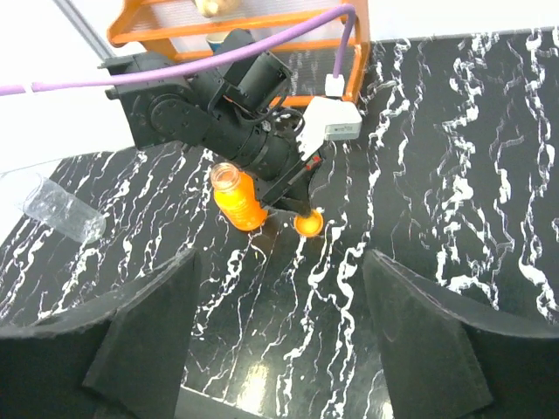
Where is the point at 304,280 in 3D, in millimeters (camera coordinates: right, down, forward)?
(30, 94, 480)

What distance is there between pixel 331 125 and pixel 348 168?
0.698 feet

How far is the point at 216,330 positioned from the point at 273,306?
0.289 ft

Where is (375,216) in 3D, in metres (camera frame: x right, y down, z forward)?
(0.134, 0.005, 0.499)

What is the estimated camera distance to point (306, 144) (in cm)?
37.8

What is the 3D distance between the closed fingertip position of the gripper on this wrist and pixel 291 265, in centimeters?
35.2

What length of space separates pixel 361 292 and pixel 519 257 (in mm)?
197

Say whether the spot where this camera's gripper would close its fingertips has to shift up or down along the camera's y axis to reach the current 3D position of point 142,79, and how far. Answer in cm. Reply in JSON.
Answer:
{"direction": "up", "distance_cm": 12.3}

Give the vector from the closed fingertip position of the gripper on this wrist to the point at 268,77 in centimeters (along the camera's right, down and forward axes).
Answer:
(-1.2, -14.9, 17.5)

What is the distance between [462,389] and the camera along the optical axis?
67mm

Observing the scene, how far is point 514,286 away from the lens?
40.2cm

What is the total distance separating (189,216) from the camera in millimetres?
598

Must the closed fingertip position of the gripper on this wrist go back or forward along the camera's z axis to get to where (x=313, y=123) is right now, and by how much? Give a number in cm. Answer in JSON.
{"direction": "forward", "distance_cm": 22.0}

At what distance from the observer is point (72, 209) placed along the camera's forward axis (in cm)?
57.5

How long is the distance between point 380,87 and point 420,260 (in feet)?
1.14

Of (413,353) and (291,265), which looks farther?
(291,265)

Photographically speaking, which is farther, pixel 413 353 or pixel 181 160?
pixel 181 160

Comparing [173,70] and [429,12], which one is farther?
[429,12]

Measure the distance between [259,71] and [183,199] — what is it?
35.9cm

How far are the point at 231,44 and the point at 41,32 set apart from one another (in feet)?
2.44

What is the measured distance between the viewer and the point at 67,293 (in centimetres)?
58.7

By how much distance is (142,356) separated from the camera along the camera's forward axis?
9.0cm

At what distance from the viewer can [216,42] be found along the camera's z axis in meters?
0.63

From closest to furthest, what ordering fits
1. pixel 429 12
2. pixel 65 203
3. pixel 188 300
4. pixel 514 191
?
pixel 188 300 → pixel 514 191 → pixel 65 203 → pixel 429 12

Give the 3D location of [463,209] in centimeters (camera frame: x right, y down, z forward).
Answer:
(24.8, -0.6, 46.8)

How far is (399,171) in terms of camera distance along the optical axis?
0.53m

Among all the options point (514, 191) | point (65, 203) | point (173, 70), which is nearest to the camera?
point (173, 70)
